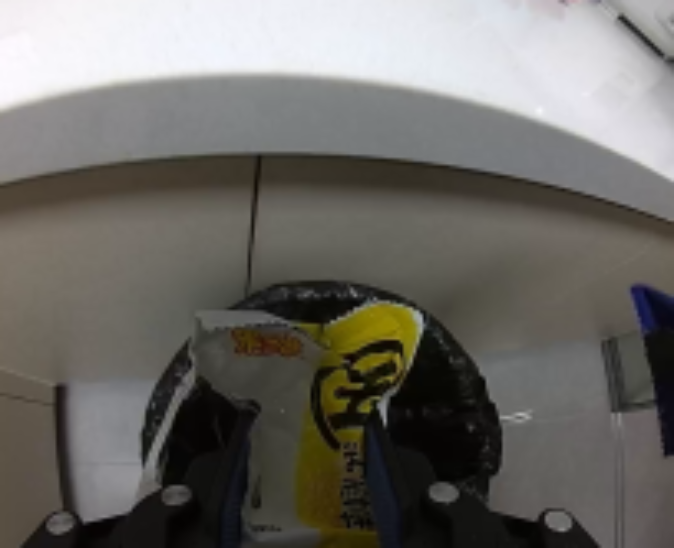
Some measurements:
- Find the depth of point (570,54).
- around 178 millimeters
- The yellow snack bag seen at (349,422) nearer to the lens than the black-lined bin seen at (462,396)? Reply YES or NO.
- YES
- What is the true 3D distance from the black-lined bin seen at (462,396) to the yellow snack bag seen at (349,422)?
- around 232 millimeters
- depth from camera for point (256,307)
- around 288 millimeters
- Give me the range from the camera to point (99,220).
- around 182 millimeters
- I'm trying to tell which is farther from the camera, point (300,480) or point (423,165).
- point (423,165)
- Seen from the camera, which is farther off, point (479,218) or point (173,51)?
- point (479,218)
